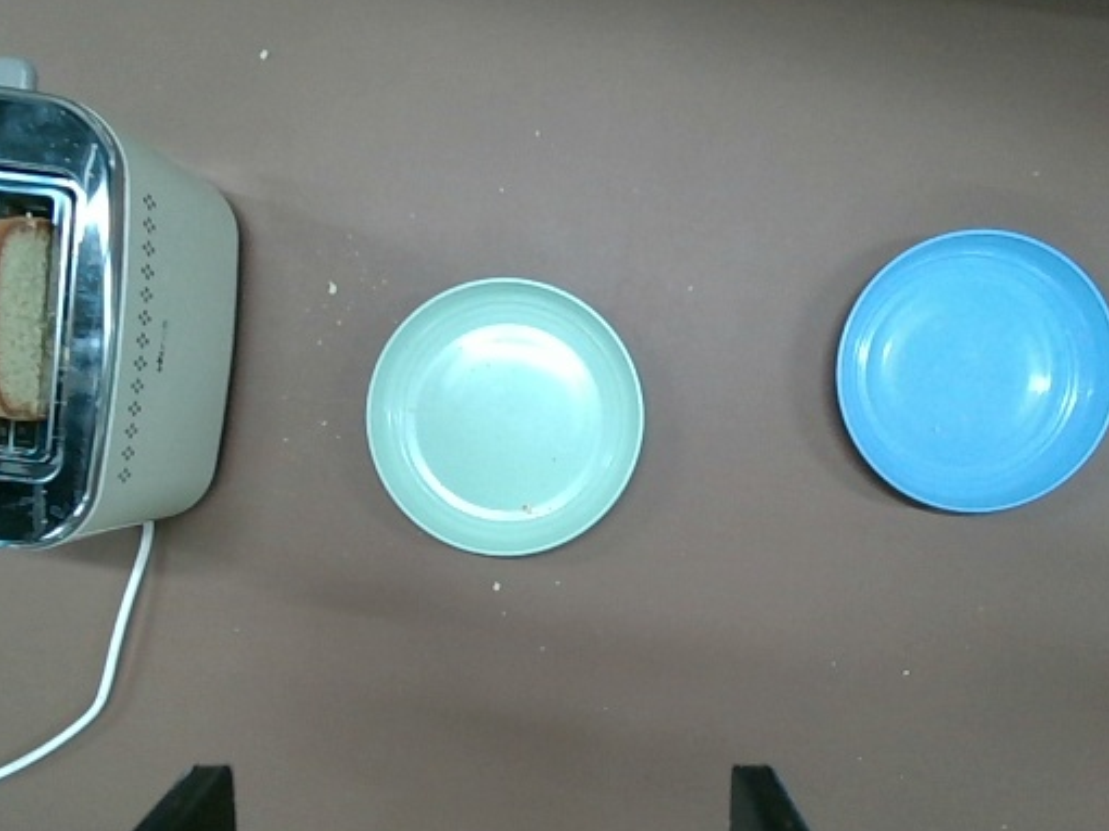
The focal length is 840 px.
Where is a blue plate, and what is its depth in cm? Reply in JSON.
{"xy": [977, 367], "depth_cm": 60.7}
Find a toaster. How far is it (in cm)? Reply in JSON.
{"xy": [144, 261], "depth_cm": 48.0}
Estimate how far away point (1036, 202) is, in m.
0.61
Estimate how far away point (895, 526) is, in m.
0.62
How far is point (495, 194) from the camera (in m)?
0.62
